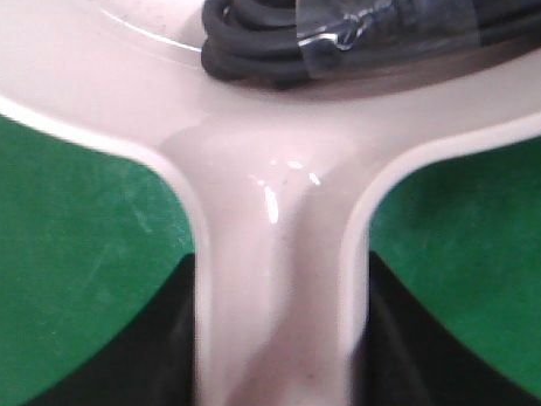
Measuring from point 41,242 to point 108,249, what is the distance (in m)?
0.028

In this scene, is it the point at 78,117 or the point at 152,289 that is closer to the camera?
the point at 78,117

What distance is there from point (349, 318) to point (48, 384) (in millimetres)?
202

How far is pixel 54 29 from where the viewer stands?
152 mm

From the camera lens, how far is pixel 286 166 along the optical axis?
0.381 feet

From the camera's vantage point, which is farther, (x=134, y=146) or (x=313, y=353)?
(x=134, y=146)

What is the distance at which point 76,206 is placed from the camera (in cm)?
21.6

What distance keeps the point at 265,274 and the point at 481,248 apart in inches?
3.98

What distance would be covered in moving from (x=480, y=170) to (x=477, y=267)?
3.3 cm

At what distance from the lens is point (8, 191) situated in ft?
0.724

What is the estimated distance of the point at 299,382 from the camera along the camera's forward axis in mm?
98

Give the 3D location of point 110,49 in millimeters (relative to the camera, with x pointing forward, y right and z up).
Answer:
(157, -44, 42)

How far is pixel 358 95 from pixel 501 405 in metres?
0.094

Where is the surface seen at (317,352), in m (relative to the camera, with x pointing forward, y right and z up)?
(0.082, 0.006, -0.020)

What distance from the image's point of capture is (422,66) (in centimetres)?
14.1

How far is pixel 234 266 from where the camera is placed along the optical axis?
0.104 metres

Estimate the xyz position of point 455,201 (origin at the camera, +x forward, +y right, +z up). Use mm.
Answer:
(179, 57, 0)

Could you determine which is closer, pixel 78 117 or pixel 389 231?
pixel 78 117

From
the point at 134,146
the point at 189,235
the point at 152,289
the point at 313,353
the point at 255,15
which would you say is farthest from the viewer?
the point at 152,289

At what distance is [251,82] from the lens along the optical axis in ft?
0.513

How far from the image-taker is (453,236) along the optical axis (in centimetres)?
18.3

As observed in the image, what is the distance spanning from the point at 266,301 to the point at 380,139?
1.59 inches

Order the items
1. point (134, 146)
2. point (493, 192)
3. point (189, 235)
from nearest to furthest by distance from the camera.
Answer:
point (134, 146), point (493, 192), point (189, 235)
